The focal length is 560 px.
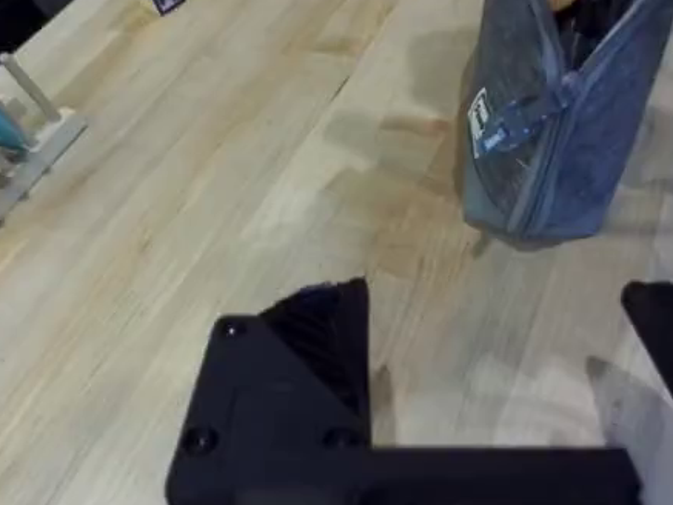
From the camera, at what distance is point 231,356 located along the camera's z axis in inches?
5.54

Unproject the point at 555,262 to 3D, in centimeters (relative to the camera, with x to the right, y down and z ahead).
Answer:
(11.9, 0.5, 30.0)

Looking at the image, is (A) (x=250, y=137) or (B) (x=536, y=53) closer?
(B) (x=536, y=53)

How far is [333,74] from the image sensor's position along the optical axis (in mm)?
422

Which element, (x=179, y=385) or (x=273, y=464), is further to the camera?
(x=179, y=385)

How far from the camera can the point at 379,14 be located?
0.452 m

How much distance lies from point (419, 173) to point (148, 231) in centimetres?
17.7

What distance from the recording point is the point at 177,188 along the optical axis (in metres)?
0.384

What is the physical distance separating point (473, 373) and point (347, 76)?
0.246 meters

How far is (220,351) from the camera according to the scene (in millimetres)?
142

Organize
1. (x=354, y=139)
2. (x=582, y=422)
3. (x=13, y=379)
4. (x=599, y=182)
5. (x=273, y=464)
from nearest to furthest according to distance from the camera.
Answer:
(x=273, y=464)
(x=582, y=422)
(x=599, y=182)
(x=13, y=379)
(x=354, y=139)

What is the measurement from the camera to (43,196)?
15.96 inches

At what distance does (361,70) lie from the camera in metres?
0.418

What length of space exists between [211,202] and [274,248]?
0.062 metres

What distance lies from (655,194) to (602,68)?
3.90 inches

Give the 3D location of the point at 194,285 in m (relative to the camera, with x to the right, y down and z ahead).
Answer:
(-0.083, 0.019, 0.337)

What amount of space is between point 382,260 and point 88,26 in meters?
0.385

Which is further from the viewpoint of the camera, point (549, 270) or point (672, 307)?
point (549, 270)

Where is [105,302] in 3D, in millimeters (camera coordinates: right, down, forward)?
(-137, 30, 342)

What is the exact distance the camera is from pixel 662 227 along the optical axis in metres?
0.299

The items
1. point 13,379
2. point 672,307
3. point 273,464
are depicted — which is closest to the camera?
point 273,464

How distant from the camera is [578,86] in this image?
24.8cm

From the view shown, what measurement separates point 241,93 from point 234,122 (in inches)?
1.22
